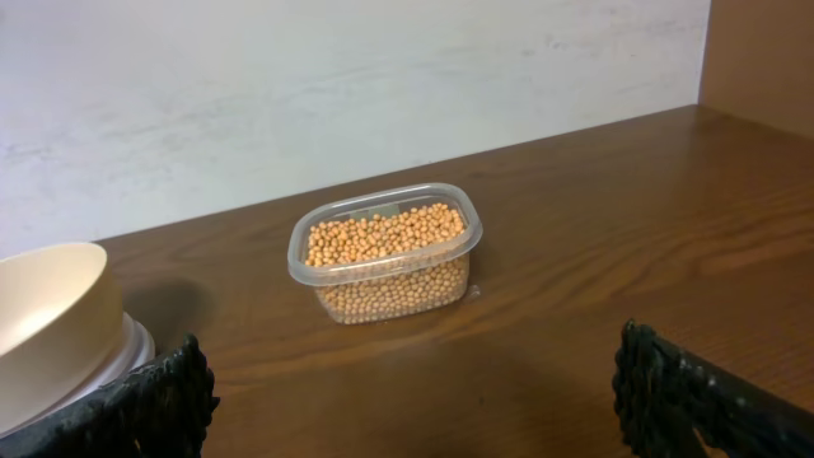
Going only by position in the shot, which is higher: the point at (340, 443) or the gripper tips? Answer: the gripper tips
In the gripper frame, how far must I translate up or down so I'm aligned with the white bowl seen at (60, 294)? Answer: 0.130 m down
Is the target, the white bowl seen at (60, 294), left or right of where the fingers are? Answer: left
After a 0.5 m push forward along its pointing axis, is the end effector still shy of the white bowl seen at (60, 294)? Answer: nope
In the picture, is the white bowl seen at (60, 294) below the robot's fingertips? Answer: nope
